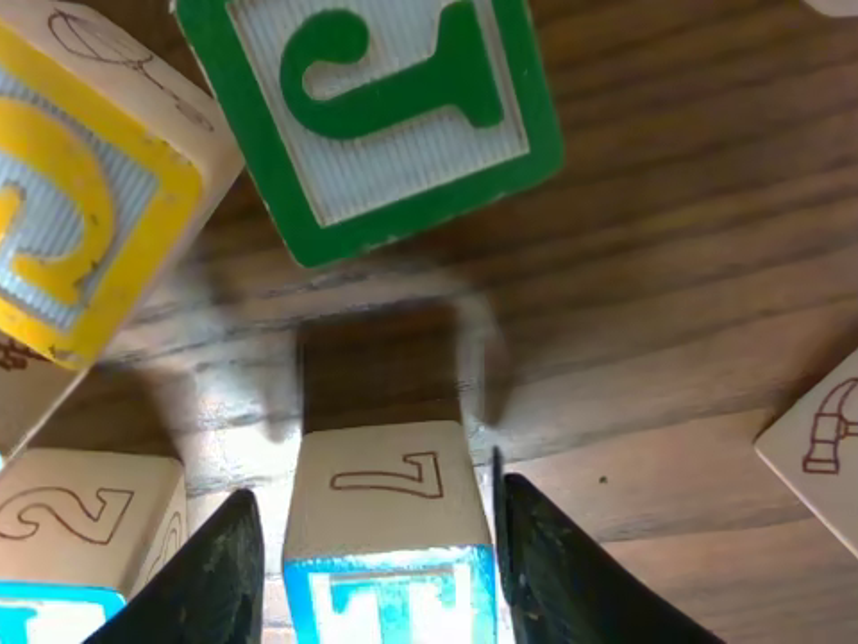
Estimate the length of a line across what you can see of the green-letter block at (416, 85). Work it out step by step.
Actual span ≈ 2.8 cm
Endpoints: (237, 135), (537, 52)
Apparent span = √((537 - 237)² + (135 - 52)²) = 311 px
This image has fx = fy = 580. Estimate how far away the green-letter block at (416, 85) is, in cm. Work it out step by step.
Depth = focal length · actual span / apparent span = 580 · 2.8 / 311 = 5.2 cm
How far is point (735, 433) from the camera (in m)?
0.105
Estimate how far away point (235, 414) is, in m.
0.103
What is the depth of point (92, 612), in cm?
8.3
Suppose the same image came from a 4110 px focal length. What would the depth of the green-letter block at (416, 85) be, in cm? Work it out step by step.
Depth = focal length · actual span / apparent span = 4110 · 2.8 / 311 = 37.0 cm
